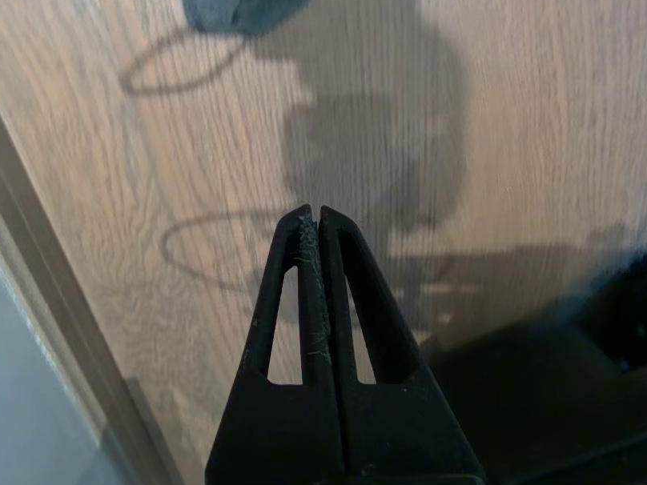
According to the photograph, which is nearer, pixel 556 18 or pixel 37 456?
pixel 556 18

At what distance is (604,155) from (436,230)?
0.510 ft

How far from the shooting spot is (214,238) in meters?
0.514

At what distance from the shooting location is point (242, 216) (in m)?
0.501

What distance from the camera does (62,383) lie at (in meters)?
0.516

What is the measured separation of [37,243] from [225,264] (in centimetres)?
18.1

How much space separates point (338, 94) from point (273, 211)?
0.126 meters

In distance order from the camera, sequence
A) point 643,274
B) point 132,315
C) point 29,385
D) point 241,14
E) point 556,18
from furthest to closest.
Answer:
point 132,315 → point 643,274 → point 29,385 → point 556,18 → point 241,14

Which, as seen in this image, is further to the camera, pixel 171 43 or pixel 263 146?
pixel 263 146

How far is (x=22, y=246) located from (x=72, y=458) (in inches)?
9.34

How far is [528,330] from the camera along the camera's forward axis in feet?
1.952

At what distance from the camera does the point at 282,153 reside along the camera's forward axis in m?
0.467

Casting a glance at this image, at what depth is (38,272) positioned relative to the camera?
1.531ft

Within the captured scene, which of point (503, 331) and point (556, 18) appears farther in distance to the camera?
point (503, 331)

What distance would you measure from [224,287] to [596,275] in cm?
38.1

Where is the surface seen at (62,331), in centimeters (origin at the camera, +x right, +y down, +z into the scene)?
(-26.2, 9.0, 49.9)

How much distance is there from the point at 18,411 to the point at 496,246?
47.7 cm

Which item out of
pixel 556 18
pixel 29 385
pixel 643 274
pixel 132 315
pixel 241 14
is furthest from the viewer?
pixel 132 315

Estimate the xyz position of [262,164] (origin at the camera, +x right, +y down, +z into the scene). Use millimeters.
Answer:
(-56, -70, 472)

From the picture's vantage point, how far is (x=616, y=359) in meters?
0.537

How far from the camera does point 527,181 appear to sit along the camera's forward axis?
494 mm

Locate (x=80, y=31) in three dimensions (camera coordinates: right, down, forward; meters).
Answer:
(-0.192, -0.167, 0.397)

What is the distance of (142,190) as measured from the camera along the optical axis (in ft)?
1.573
